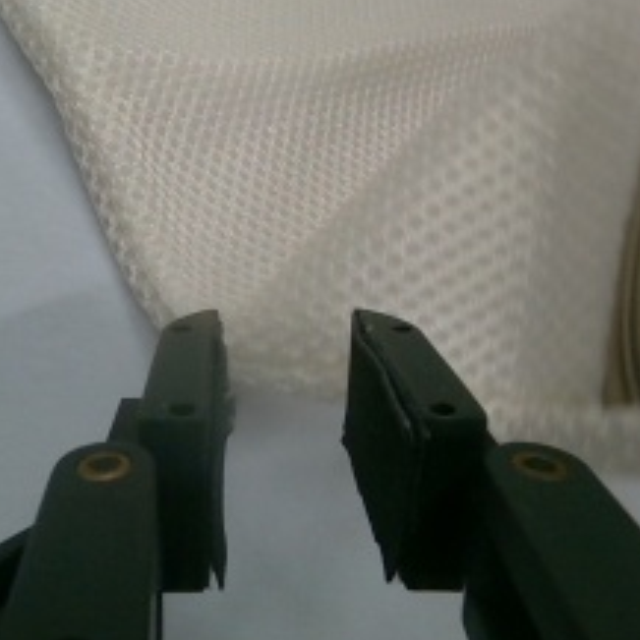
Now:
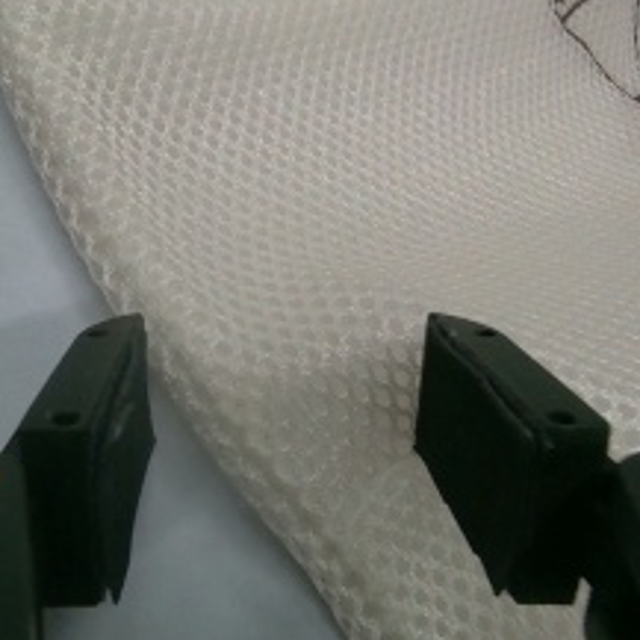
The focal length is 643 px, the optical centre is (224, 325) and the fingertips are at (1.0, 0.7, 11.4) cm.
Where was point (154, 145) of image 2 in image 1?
[182, 170]
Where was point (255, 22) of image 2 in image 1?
[265, 72]
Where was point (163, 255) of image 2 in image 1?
[180, 261]
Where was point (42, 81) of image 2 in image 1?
[97, 115]
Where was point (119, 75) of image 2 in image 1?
[156, 111]
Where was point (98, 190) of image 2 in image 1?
[136, 207]
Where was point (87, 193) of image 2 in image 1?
[126, 208]
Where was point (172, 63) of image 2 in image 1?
[199, 103]
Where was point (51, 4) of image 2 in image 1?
[105, 54]
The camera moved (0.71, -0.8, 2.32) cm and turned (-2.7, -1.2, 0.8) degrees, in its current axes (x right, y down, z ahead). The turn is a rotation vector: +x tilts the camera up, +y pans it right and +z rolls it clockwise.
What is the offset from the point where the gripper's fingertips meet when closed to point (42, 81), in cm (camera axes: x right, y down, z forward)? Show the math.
In image 1: (97, 115)
Lens distortion: small
Corrected for the turn = (97, 115) rotated by (2.7, 1.2, -0.8) degrees = (106, 84)
Parallax in x = 106 − 42 = 64 px
Pixels from centre = 106 − 224 = -118 px
Depth = (focal length × move right − pixels from centre × move ahead) / parallax = (643 × 0.71 − (-118) × 2.32) / 64 = (456.53 − (-273.76)) / 64 = 730.29 / 64 = 11.4 cm
Right of the camera = (x − centre x) × depth / focal length = (42 − 224) × 11.4 / 643 = -3.2 cm
Down from the camera = (y − centre y) × depth / focal length = (81 − 325) × 11.4 / 643 = -4.3 cm
Offset = (right, down, depth) − fingertips = (-3.2, -4.3, 11.4) − (1.0, 0.7, 11.4) = (-4.2, -5.0, 0.0) cm
Between the fingers? no
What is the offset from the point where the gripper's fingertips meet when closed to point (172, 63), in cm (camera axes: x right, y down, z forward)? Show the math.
In image 1: (199, 103)
Lens distortion: small
Corrected for the turn = (199, 103) rotated by (2.7, 1.2, -0.8) degrees = (209, 69)
Parallax in x = 209 − 172 = 37 px
Pixels from centre = 209 − 224 = -15 px
Depth = (focal length × move right − pixels from centre × move ahead) / parallax = (643 × 0.71 − (-15) × 2.32) / 37 = (456.53 − (-34.8)) / 37 = 491.33 / 37 = 13.3 cm
Right of the camera = (x − centre x) × depth / focal length = (172 − 224) × 13.3 / 643 = -1.1 cm
Down from the camera = (y − centre y) × depth / focal length = (63 − 325) × 13.3 / 643 = -5.4 cm
Offset = (right, down, depth) − fingertips = (-1.1, -5.4, 13.3) − (1.0, 0.7, 11.4) = (-2.1, -6.1, 1.9) cm
Between the fingers? no
